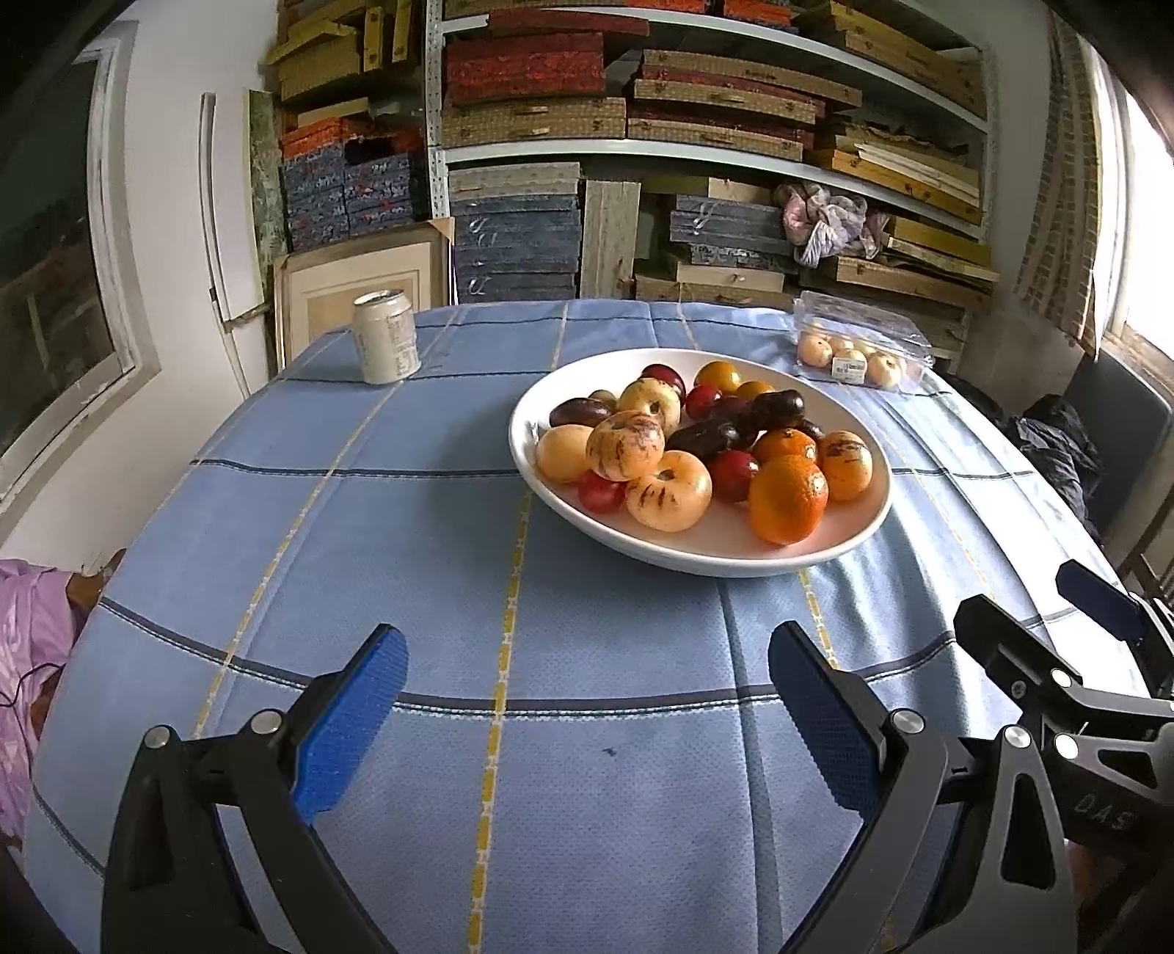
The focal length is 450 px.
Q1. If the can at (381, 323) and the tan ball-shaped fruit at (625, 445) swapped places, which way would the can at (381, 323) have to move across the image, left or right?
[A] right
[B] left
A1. [A] right

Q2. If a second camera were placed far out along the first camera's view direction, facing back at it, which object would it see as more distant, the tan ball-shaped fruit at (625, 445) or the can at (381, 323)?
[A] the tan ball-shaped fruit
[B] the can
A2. [A] the tan ball-shaped fruit

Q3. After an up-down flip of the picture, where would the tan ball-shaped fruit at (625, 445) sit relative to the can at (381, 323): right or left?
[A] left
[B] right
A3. [B] right

